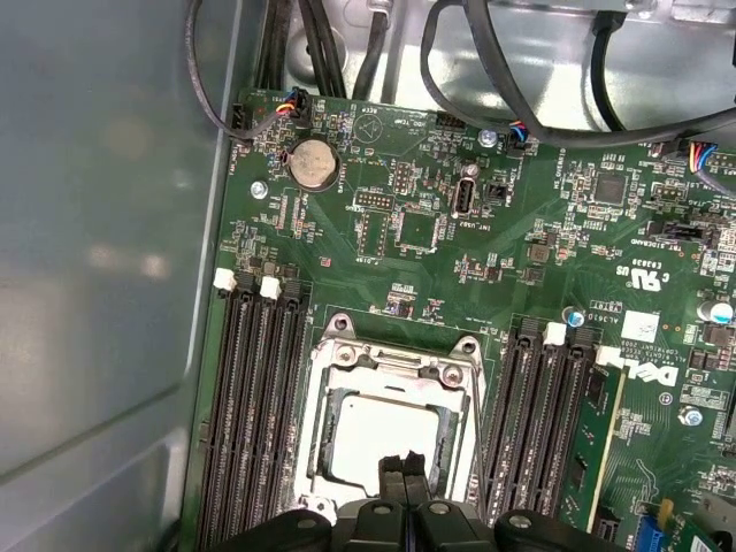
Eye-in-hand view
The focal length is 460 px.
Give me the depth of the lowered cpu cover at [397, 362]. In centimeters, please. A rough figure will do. Roughly 19 centimeters.
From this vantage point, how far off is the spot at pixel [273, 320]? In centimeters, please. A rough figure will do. I'd say 20 centimeters.
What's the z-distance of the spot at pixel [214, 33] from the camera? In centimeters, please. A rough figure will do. Roughly 18 centimeters.
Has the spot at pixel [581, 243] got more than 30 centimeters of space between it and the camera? no
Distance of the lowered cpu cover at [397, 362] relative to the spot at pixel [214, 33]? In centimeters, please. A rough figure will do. 15 centimeters or so.
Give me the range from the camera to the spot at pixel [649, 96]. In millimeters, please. It's roughly 192 millimeters from the lens.
